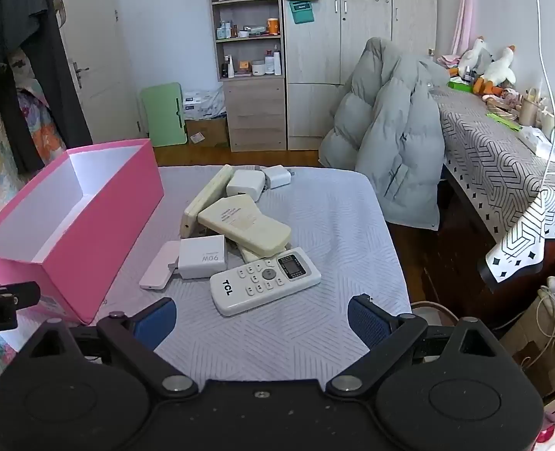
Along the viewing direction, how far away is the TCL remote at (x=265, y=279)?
32.6 cm
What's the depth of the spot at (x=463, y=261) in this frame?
85.7 cm
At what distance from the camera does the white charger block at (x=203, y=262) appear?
33.1 cm
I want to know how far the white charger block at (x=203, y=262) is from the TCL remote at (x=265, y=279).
7.7 cm
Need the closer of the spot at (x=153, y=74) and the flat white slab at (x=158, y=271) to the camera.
the flat white slab at (x=158, y=271)
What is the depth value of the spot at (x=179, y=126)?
244.1 cm
